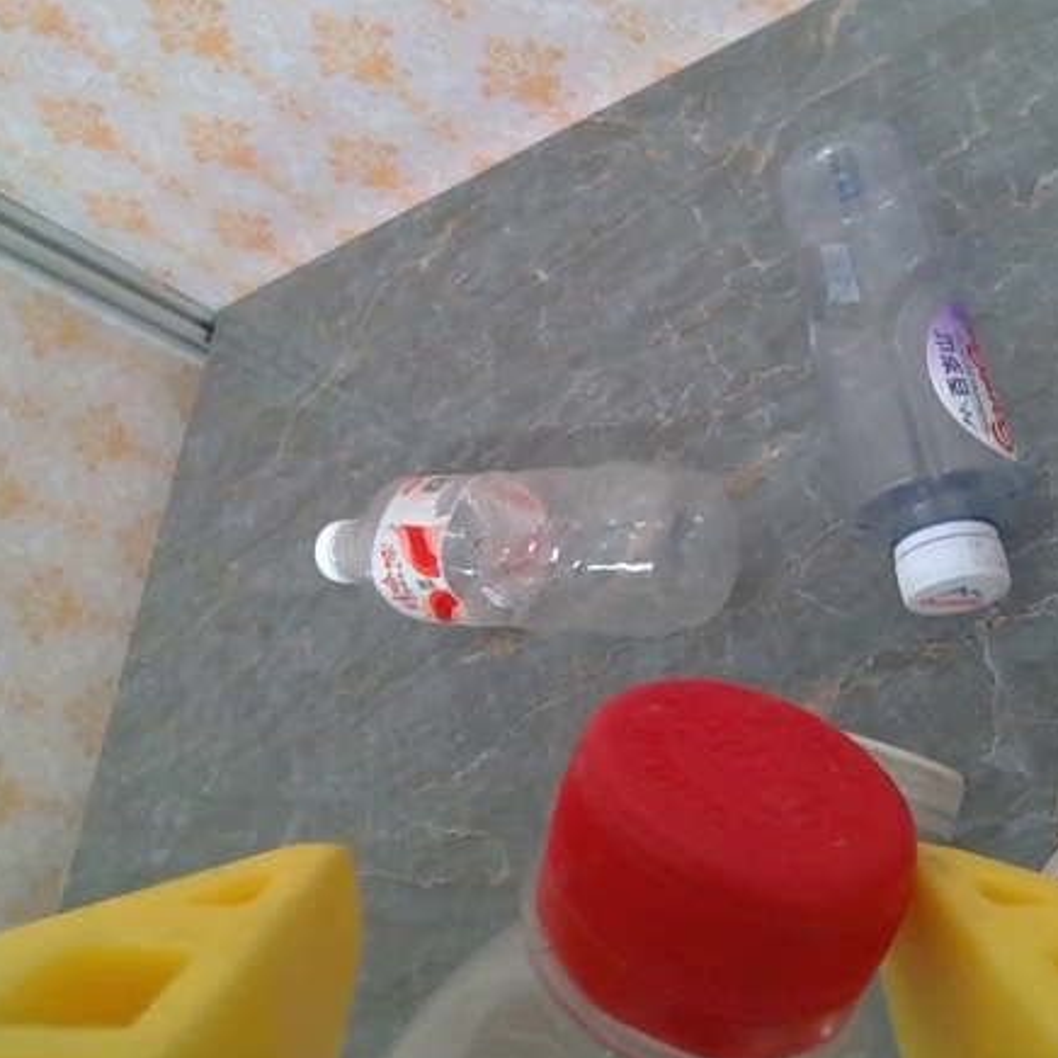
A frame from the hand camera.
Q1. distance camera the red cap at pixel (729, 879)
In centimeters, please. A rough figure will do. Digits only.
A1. 7

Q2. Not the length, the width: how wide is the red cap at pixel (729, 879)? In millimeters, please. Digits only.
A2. 30

